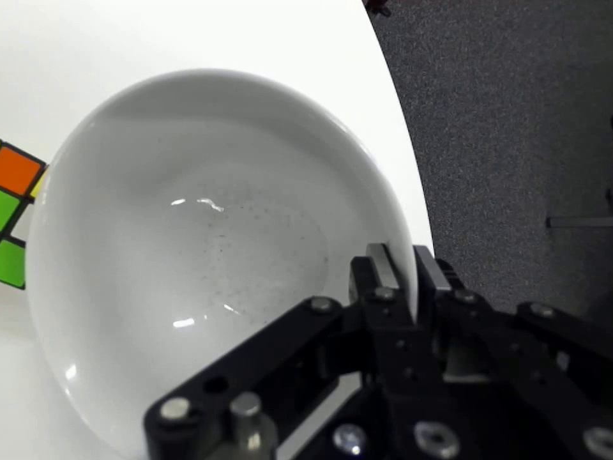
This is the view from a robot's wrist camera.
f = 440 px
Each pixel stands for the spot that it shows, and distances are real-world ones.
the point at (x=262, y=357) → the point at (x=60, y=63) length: 0.224 m
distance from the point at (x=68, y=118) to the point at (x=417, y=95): 1.444 m
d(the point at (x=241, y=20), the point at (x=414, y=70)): 1.345 m
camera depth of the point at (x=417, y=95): 1.527 m
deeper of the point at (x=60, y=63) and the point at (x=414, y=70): the point at (x=414, y=70)
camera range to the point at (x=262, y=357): 0.100 m
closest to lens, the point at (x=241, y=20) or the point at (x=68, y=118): the point at (x=68, y=118)
